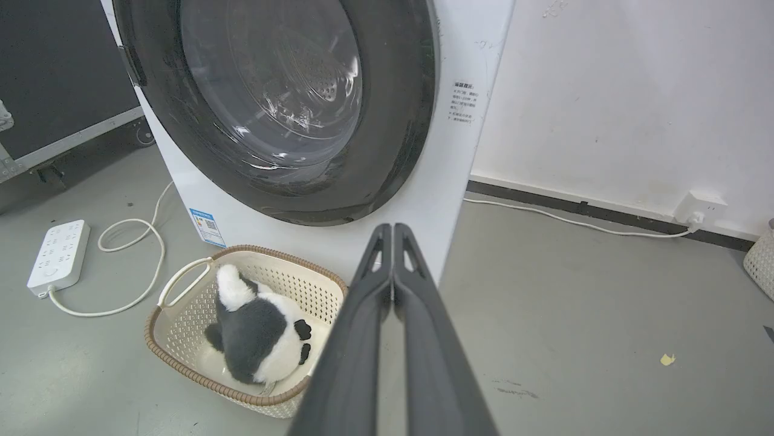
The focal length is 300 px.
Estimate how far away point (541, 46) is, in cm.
73.6
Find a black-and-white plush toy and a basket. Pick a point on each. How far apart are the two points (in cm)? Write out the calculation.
Black-and-white plush toy: pixel (259, 333), depth ≈ 48.9 cm
Basket: pixel (297, 279), depth ≈ 59.8 cm
Difference in the image plane ≈ 7.5 cm
Depth difference = 59.8 - 48.9 = 10.9 cm
Total distance = √(difference in the image plane² + depth difference²) = √(7.5² + 10.9²) = 13.2 cm
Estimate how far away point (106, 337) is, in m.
0.59
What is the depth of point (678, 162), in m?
0.79
